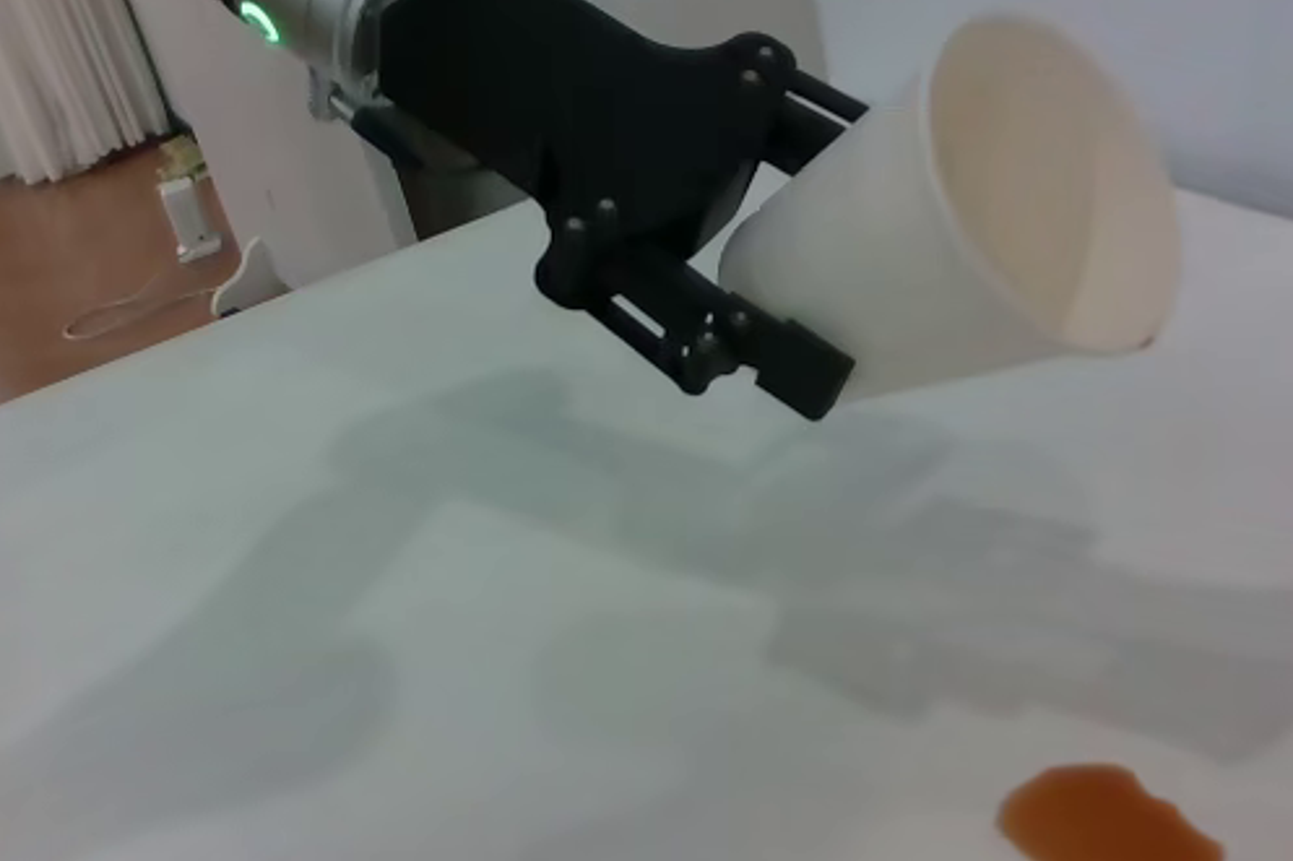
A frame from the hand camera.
- If the photo were mistakenly rotated 180 degrees and then flipped left-to-right, which side of centre would the white paper cup be on, right or left?
- right
- If this photo were rotated 180 degrees, would the white paper cup end up right of centre?
- no
